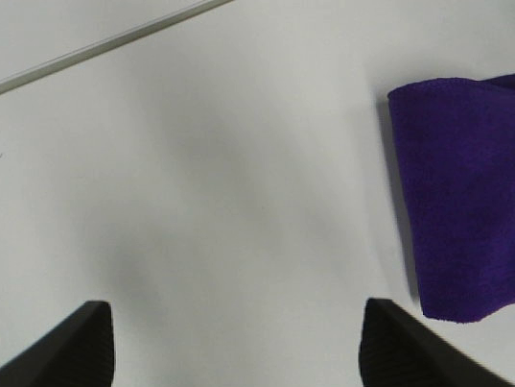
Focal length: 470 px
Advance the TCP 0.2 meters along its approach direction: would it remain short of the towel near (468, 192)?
No.

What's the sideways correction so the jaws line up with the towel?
Right 0.131 meters.

